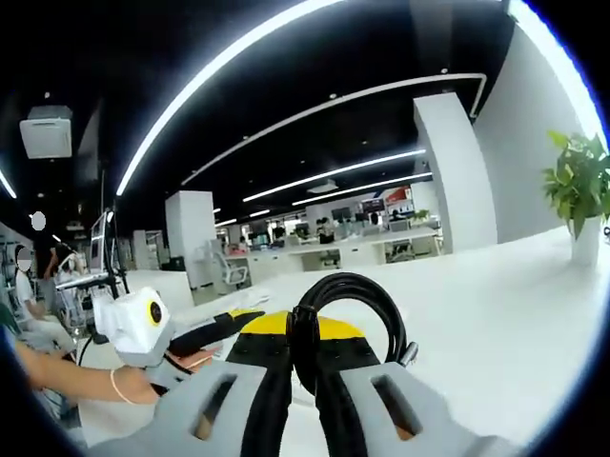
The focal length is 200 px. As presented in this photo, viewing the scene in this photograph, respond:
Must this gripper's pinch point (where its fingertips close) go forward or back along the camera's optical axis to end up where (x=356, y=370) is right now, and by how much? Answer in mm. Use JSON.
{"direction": "back", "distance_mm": 69}

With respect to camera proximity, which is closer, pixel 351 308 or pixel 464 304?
pixel 464 304

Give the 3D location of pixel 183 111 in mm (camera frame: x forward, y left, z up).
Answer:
(2102, 1676, 1633)

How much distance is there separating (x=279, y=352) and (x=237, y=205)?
18.111 ft

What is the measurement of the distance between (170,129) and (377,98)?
3.20m

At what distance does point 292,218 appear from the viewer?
518.6 cm

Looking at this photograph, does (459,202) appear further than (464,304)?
Yes

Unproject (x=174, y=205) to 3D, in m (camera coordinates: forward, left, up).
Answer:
(4.399, 3.293, 0.594)

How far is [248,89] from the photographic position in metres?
2.06

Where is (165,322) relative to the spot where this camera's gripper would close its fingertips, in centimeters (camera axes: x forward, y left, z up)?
(3.5, 16.0, -4.7)

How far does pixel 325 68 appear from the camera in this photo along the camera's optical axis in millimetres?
1819

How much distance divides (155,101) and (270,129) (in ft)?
5.98

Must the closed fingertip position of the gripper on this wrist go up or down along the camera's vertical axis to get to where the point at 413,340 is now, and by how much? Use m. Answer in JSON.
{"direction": "down", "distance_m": 0.143}

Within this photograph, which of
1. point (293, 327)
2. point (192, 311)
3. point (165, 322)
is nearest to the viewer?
point (293, 327)

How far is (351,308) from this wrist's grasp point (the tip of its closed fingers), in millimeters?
421

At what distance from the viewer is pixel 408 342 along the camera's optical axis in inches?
10.86

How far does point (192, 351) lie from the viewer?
20.0 cm

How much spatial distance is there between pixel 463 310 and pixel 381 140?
13.284 ft

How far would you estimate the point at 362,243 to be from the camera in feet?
7.73

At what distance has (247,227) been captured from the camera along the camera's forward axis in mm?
5261

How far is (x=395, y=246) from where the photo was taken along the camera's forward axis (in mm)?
3912

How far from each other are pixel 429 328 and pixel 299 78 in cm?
266.0

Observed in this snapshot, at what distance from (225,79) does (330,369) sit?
267.6 cm

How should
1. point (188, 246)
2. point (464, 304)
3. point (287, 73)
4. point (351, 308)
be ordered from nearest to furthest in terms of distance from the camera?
point (464, 304) < point (351, 308) < point (287, 73) < point (188, 246)

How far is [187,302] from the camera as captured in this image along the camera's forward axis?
1.86 metres

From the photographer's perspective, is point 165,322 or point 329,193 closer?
point 165,322

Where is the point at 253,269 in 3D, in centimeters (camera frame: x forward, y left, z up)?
(315.0, 81.3, -67.6)
